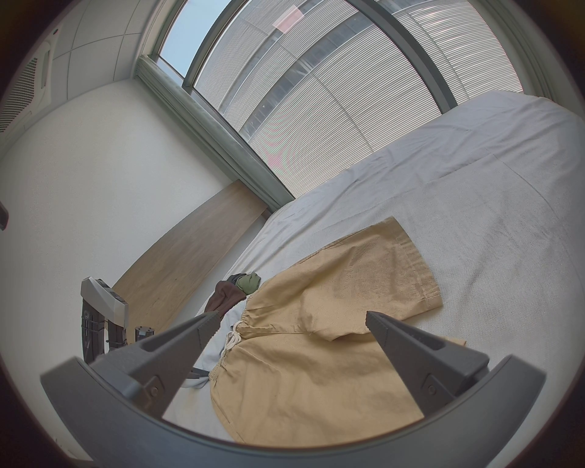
* **distance from camera to the surface at (x=384, y=212):** 36.4 centimeters
* **the surface at (x=331, y=303) distance to camera:** 26.7 centimeters
* **camera depth of the surface at (x=192, y=187):** 113.1 centimeters
* **the surface at (x=246, y=238) depth (from camera):** 129.6 centimeters
* **nearer of the surface at (x=298, y=292) and the surface at (x=240, y=302):** the surface at (x=298, y=292)
* **estimated depth of the surface at (x=363, y=300):** 23.5 centimeters
* **range the surface at (x=384, y=212) to the surface at (x=298, y=292):** 29.4 centimeters
